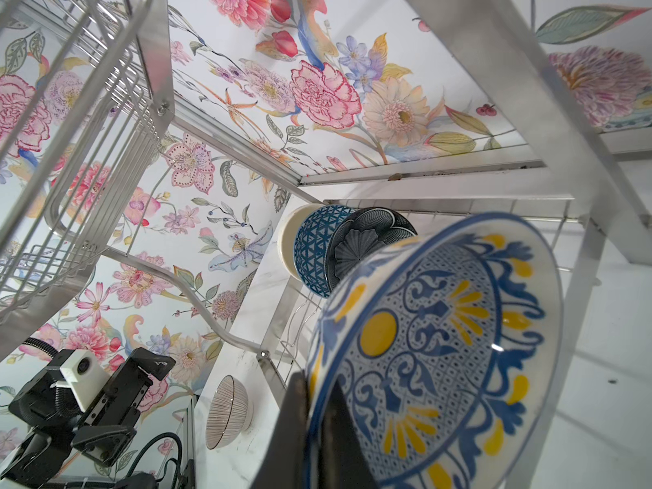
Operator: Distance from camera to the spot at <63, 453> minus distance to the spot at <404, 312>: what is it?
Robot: about 0.274m
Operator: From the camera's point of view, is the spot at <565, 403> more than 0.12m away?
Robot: yes
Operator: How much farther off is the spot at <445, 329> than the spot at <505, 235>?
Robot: about 0.040m
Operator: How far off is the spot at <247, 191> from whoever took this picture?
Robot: about 0.866m
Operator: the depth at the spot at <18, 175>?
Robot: about 0.603m
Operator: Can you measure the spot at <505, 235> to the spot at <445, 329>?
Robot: about 0.059m
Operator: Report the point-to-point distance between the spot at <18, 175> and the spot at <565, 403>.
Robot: about 1.023m
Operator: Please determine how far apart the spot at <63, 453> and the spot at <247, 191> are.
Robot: about 0.667m
